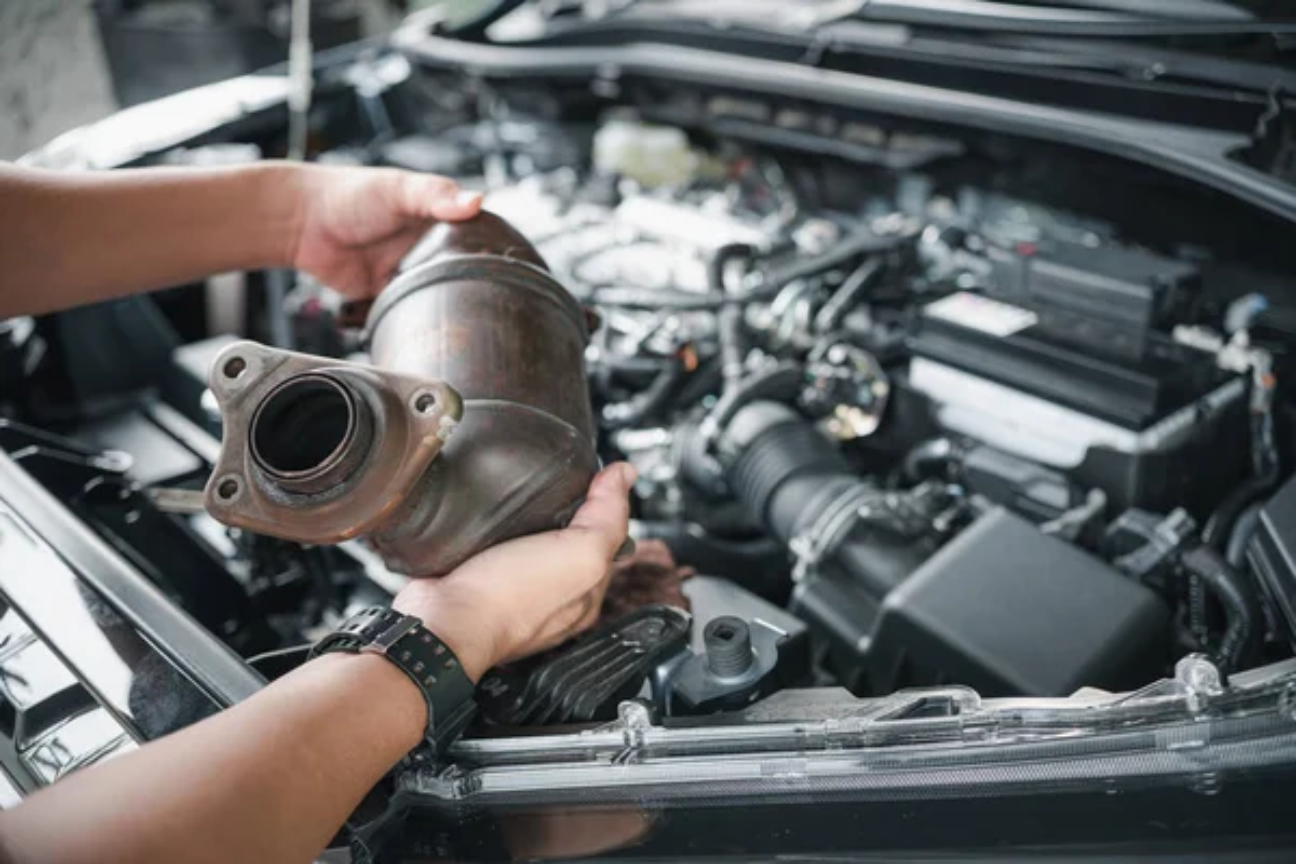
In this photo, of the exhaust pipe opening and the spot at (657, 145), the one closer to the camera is the exhaust pipe opening.
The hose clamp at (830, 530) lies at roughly 105 centimeters from the camera.
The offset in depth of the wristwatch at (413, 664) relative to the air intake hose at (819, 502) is -28 centimeters.
